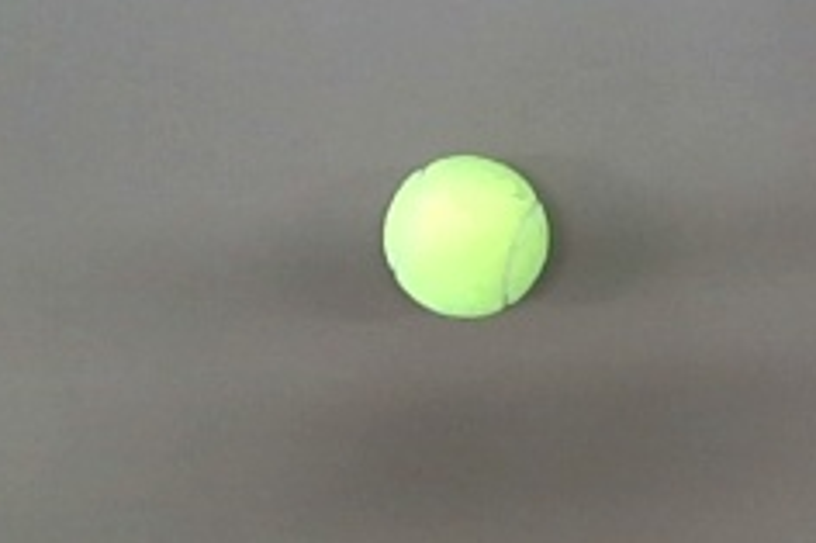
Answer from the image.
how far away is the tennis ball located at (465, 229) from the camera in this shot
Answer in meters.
0.527 m.
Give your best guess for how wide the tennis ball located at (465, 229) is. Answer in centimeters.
6.5 cm.
